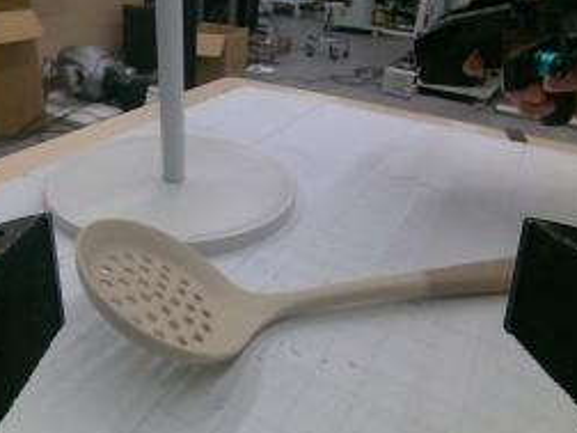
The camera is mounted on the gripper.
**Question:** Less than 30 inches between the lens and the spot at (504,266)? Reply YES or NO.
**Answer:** YES

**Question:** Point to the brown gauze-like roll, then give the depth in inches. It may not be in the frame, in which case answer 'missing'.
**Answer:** missing

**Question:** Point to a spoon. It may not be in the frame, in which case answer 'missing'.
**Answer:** (207,303)

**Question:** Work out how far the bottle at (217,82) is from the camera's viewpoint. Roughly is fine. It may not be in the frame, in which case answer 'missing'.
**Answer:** missing

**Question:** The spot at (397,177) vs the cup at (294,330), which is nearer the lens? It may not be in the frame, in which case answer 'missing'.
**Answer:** missing

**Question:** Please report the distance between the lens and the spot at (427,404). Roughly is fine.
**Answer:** 10 inches

